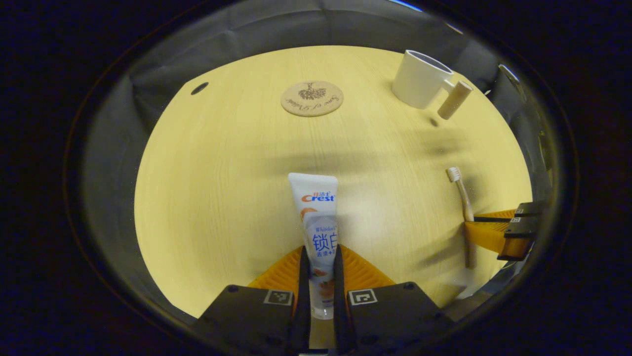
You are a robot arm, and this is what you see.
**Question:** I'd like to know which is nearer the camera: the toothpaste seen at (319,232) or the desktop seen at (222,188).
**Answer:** toothpaste

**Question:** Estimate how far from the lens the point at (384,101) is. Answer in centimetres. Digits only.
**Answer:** 22.2

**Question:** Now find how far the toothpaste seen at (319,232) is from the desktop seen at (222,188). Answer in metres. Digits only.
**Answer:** 0.151

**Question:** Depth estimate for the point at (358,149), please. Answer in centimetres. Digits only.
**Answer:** 19.4

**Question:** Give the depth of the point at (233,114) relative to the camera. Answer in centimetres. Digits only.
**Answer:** 22.0

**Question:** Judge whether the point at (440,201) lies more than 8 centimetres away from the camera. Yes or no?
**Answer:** yes

